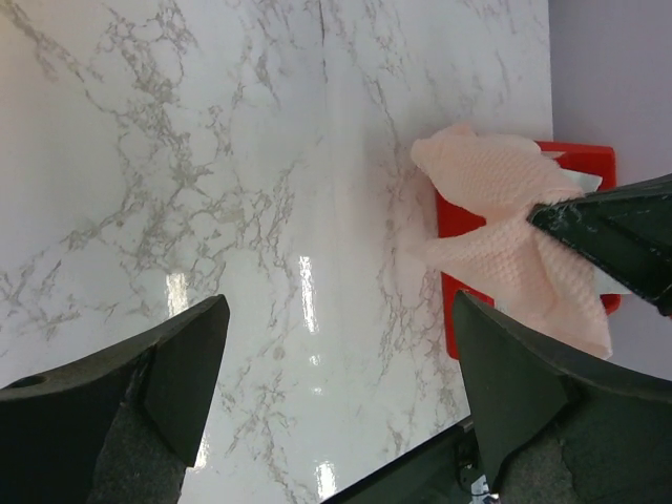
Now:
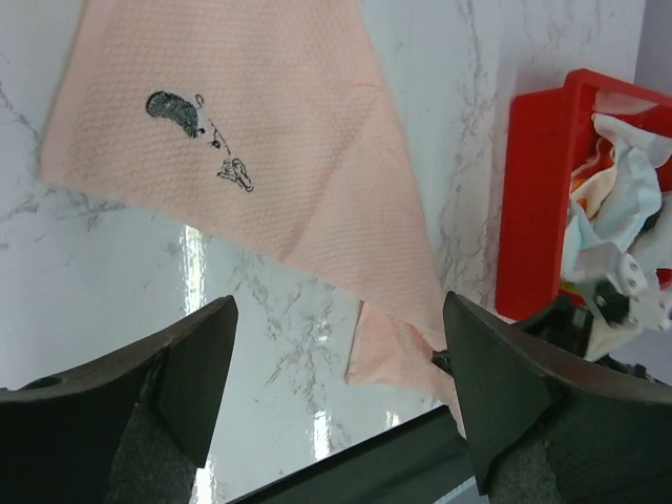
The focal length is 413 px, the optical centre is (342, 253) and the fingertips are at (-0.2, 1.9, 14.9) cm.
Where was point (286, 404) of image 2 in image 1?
[247, 471]
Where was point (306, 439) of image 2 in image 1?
[271, 503]
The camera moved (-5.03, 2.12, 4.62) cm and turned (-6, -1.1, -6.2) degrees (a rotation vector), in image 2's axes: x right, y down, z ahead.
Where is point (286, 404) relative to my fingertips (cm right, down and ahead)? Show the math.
In image 1: (247, 471)
Lens distortion: small
Corrected for the turn = (247, 471) rotated by (6, 1.1, 6.2) degrees = (240, 407)
Disparity in x = 240 - 286 = -46 px
Pixels from centre = 240 - 342 = -102 px
Depth = (focal length × move right - pixels from centre × move ahead) / disparity = (413 × (-5.03) - (-102) × 4.62) / (-46) = (-2077.39 - (-471.24)) / (-46) = -1606.15 / (-46) = 34.9 cm
Right of the camera = (x - centre x) × depth / focal length = (286 - 342) × 34.9 / 413 = -4.7 cm
Down from the camera = (y - centre y) × depth / focal length = (404 - 253) × 34.9 / 413 = 12.8 cm
From the fingertips = (right, down, depth) - fingertips = (-4.7, 12.8, 34.9) - (-0.2, 1.9, 14.9) = (-4.5, 10.9, 20.0) cm
Between the fingers? no
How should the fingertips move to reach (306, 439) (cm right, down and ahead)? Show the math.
In image 1: (271, 503)
Lens distortion: small
Corrected for the turn = (271, 503) rotated by (6, 1.1, 6.2) degrees = (260, 439)
Disparity in x = 260 - 306 = -46 px
Pixels from centre = 260 - 342 = -82 px
Depth = (focal length × move right - pixels from centre × move ahead) / disparity = (413 × (-5.03) - (-82) × 4.62) / (-46) = (-2077.39 - (-378.84)) / (-46) = -1698.55 / (-46) = 36.9 cm
Right of the camera ≈ -3.3 cm
Down from the camera ≈ 16.8 cm
From the fingertips = (right, down, depth) - fingertips = (-3.3, 16.8, 36.9) - (-0.2, 1.9, 14.9) = (-3.1, 14.9, 22.0) cm
Between the fingers? no
